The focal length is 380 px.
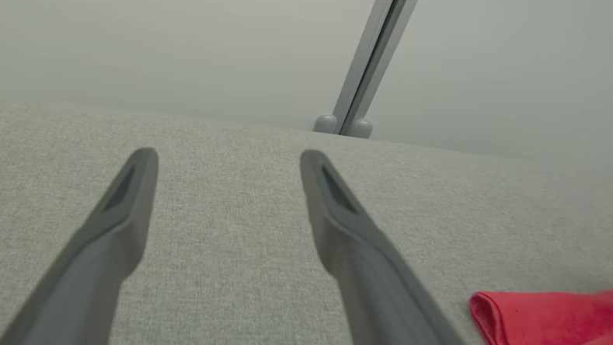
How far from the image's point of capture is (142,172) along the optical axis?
0.088 metres

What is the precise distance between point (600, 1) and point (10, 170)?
2.872ft

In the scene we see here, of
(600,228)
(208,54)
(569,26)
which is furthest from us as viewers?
(569,26)

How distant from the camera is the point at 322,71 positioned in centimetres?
66.7

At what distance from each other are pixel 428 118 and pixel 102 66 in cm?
61.1

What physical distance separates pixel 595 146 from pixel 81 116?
998mm

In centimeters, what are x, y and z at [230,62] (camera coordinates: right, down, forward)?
(-12.8, -18.6, 61.8)

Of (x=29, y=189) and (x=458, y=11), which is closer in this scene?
(x=29, y=189)

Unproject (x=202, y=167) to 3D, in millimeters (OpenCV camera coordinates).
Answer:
(-86, -3, 305)

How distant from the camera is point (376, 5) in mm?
612

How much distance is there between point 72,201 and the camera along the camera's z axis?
0.772 ft

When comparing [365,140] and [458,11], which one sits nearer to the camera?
[365,140]

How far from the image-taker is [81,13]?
1.697ft

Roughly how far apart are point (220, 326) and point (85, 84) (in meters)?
0.561

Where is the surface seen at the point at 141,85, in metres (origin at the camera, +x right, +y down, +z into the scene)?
(-0.284, -0.150, 0.611)

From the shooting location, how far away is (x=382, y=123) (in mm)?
766

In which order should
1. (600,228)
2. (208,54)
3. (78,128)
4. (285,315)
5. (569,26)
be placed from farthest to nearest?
(569,26) → (208,54) → (600,228) → (78,128) → (285,315)

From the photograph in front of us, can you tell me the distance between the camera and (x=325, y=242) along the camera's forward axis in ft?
0.284

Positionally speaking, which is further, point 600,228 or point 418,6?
point 418,6

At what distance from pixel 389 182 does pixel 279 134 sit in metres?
0.118

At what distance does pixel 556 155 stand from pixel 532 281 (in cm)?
69.9

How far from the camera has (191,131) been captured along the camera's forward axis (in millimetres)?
354

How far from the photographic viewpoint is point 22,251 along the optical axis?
0.648 ft
